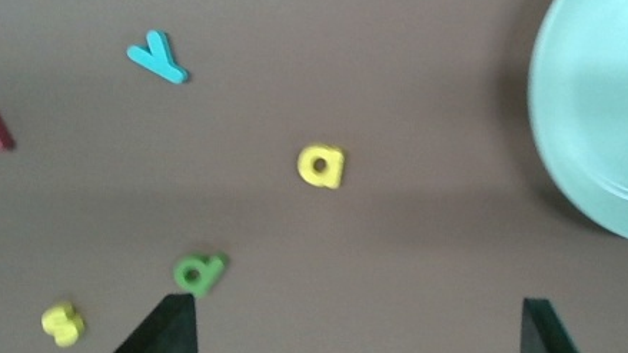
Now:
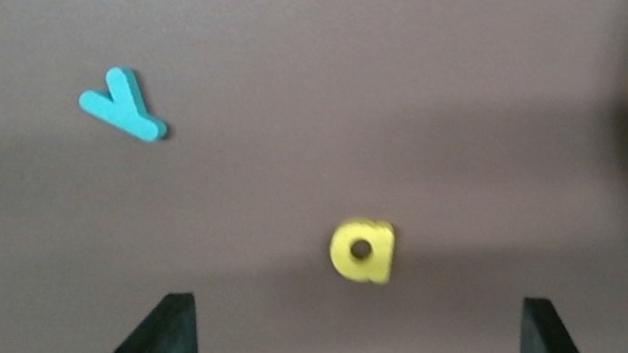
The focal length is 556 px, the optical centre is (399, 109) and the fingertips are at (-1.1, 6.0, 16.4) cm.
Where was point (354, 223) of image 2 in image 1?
[316, 147]
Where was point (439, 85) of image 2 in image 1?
[380, 54]
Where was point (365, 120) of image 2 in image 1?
[327, 76]
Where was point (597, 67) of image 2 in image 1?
[487, 50]
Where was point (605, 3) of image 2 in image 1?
[495, 5]
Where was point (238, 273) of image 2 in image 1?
[233, 178]
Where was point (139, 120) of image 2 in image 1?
[169, 68]
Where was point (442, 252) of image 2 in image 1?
[377, 170]
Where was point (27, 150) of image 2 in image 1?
[87, 85]
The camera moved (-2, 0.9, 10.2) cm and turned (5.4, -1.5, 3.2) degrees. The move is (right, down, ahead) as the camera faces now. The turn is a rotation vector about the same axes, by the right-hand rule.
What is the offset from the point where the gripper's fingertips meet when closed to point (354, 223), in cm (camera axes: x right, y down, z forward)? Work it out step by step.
In image 1: (316, 147)
Lens distortion: small
Without the rotation = (316, 147) rotated by (-5.4, 1.5, -3.2) degrees = (334, 204)
Disparity in x = 334 - 354 = -20 px
Pixels from centre = 334 - 399 = -65 px
Depth = (focal length * move right - pixels from centre * move ahead) / disparity = (556 * (-2) - (-65) * 10.2) / (-20) = (-1112 - (-663)) / (-20) = -449 / (-20) = 22.4 cm
Right of the camera = (x - centre x) * depth / focal length = (354 - 399) * 22.4 / 556 = -1.8 cm
Down from the camera = (y - centre y) * depth / focal length = (223 - 109) * 22.4 / 556 = 4.6 cm
Offset = (right, down, depth) - fingertips = (-1.8, 4.6, 22.4) - (-1.1, 6.0, 16.4) = (-0.7, -1.4, 6.0) cm
Would closing now pinch that exact spot? no
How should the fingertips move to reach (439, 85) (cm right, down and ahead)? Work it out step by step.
In image 1: (380, 54)
Lens distortion: small
Without the rotation = (380, 54) rotated by (-5.4, 1.5, -3.2) degrees = (393, 107)
Disparity in x = 393 - 439 = -46 px
Pixels from centre = 393 - 399 = -6 px
Depth = (focal length * move right - pixels from centre * move ahead) / disparity = (556 * (-2) - (-6) * 10.2) / (-46) = (-1112 - (-61.2)) / (-46) = -1050.8 / (-46) = 22.8 cm
Right of the camera = (x - centre x) * depth / focal length = (439 - 399) * 22.8 / 556 = 1.6 cm
Down from the camera = (y - centre y) * depth / focal length = (85 - 109) * 22.8 / 556 = -1.0 cm
Offset = (right, down, depth) - fingertips = (1.6, -1.0, 22.8) - (-1.1, 6.0, 16.4) = (2.7, -7.0, 6.4) cm
Would closing now pinch that exact spot? no
